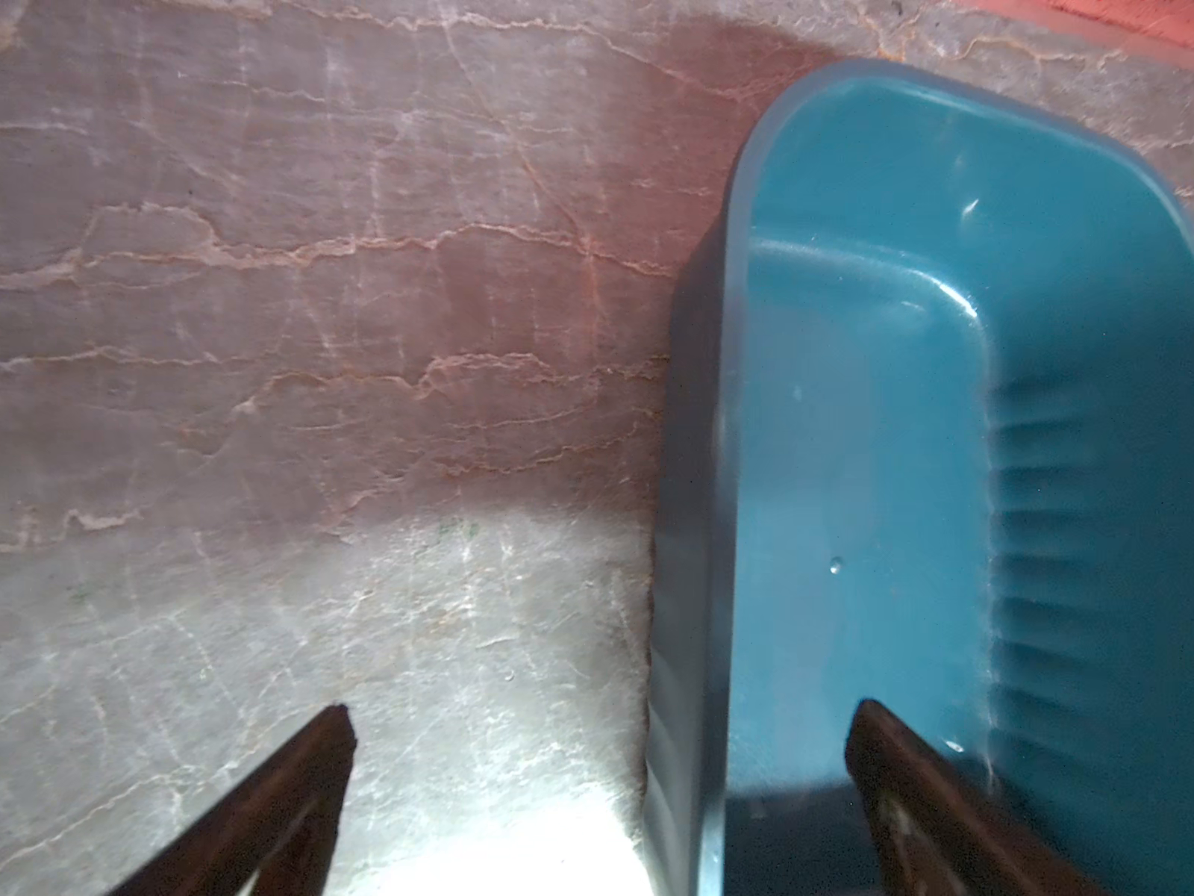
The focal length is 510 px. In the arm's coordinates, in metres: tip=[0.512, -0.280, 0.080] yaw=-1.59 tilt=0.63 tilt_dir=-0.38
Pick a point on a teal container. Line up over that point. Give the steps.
Teal container: pixel (946, 524)
Where the gripper would land: (543, 646)
Error right in the picture ≈ 0.154 m
Error up in the picture ≈ 0.033 m
Picture right, in the arm's axes = (cos(yaw), sin(yaw)) = (cos(-1.59), sin(-1.59)) = (-0.019, -1.000)
Picture up, in the arm's axes = (-sin(yaw), cos(yaw)) = (1.000, -0.019)
Move = error right · picture right + error up · picture up = 0.154 · (-0.019, -1.000) + 0.033 · (1.000, -0.019) = (0.030, -0.155) m
Goal = tip + move = (0.512, -0.280) + (0.030, -0.155) = (0.542, -0.435) m
Length of the move = √(0.030² + (-0.155)²) = 0.158 m
Lined up already (within 0.02 m)? 0.158 ≥ 0.02, so no
